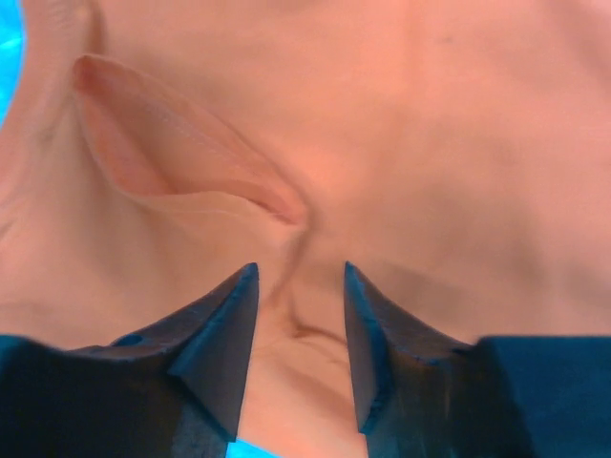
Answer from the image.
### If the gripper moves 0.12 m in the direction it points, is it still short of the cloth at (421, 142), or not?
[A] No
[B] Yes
A

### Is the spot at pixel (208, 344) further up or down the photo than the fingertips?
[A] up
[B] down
B

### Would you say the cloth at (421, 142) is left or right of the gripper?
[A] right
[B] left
A

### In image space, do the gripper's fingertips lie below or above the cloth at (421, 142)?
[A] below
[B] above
A

